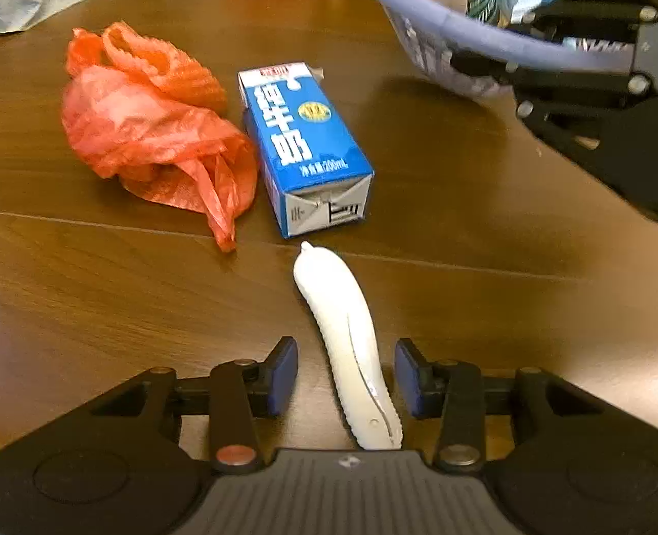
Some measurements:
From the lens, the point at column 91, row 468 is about 48mm away.
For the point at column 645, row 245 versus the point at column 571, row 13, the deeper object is the point at column 645, row 245.
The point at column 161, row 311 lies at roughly 179mm from the camera.
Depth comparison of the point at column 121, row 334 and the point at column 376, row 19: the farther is the point at column 376, row 19.
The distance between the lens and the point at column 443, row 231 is 227mm.
